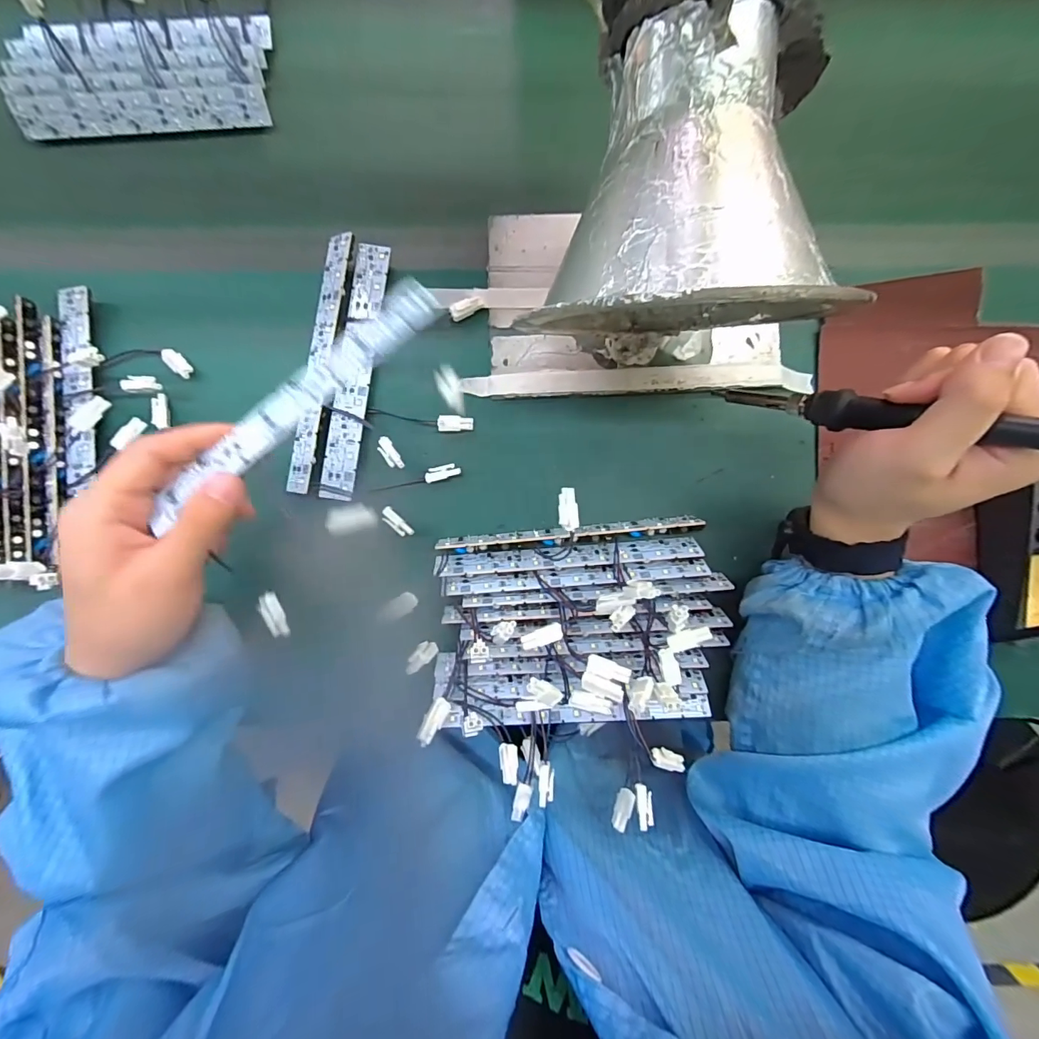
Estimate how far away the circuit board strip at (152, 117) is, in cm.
36.1
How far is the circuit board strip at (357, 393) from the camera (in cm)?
34.2
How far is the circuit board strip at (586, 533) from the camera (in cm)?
33.7
